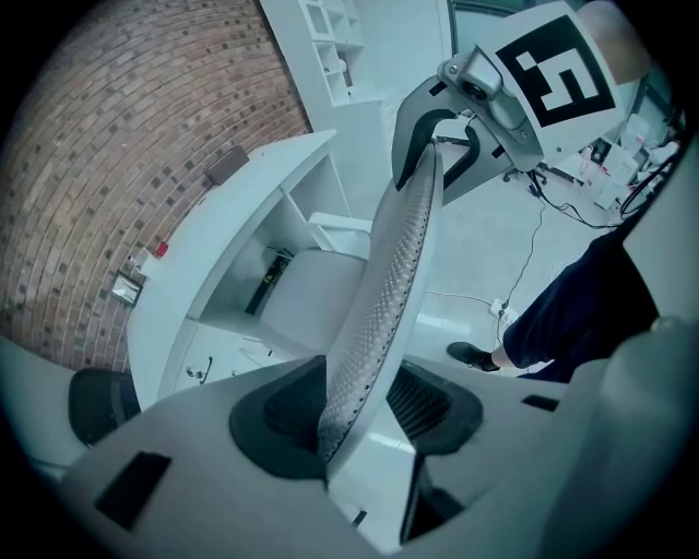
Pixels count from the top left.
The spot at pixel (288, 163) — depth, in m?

0.486 m, roughly.

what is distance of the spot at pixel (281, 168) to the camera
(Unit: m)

About 0.479 m from the camera.

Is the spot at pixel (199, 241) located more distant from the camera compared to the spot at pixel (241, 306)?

No.

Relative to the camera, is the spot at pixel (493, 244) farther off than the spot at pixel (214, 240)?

Yes.

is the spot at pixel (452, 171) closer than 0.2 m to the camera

Yes.

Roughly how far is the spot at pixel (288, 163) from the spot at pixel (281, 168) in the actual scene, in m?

I get 0.034 m.

